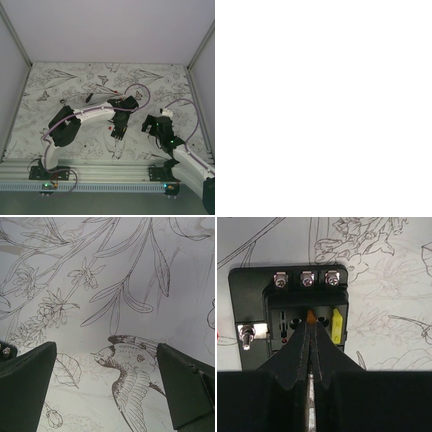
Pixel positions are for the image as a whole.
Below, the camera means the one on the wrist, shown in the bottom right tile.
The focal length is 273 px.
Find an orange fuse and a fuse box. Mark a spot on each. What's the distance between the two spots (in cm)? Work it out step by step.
Orange fuse: pixel (310, 316), depth ≈ 15.5 cm
Fuse box: pixel (251, 293), depth ≈ 16.4 cm
Offset across the image ≈ 3.8 cm
Depth offset = 16.4 - 15.5 = 0.9 cm
Distance = sqrt(offset across the image^2 + depth offset^2) = sqrt(3.8^2 + 0.9^2) = 3.9 cm
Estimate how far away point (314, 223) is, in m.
0.151
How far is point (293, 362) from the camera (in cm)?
8.8
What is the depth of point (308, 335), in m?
0.120
